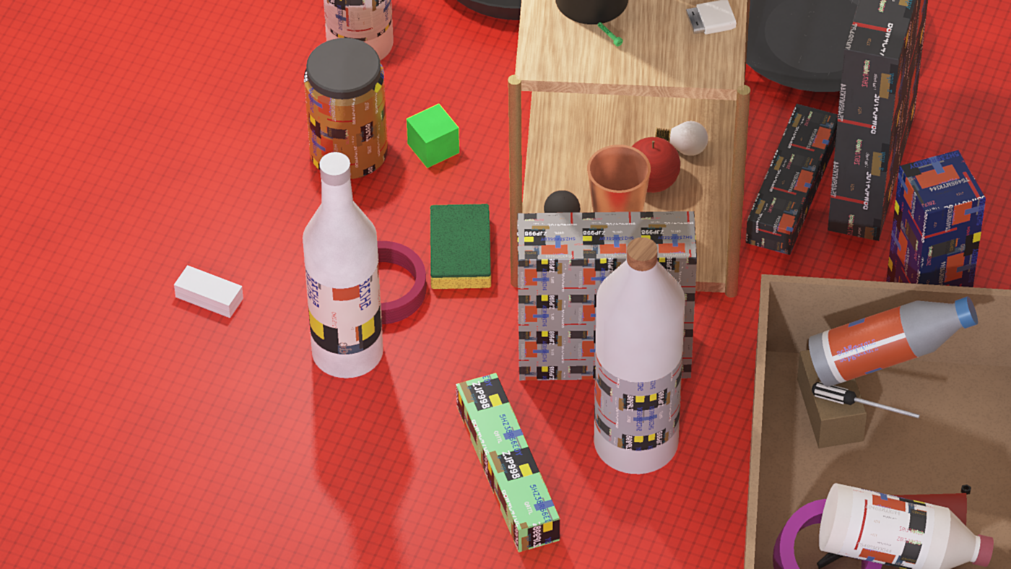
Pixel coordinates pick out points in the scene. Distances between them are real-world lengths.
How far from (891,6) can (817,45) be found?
14.15 inches

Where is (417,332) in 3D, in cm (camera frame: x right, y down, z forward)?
(-9.4, 5.1, 391.1)

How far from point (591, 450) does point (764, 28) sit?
62.9cm

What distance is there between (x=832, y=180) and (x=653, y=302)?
41.0cm

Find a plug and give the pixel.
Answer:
(711, 17)

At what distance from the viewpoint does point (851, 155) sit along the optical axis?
3.891 meters

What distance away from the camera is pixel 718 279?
154.84 inches

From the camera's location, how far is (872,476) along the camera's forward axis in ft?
12.411

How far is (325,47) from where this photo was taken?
397.5 cm

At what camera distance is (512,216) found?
3.860 m

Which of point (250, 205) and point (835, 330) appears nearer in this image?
point (835, 330)

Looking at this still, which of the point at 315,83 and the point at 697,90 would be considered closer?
the point at 697,90

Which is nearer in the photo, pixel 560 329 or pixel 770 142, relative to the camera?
pixel 560 329

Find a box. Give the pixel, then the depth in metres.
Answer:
[874,112], 3.829 metres

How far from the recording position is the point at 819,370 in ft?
12.283

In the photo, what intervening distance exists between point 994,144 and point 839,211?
0.224 meters

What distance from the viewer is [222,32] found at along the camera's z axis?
4189 millimetres

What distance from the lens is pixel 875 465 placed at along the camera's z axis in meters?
3.791

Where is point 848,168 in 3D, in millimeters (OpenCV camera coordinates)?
(366, -123, 3908)
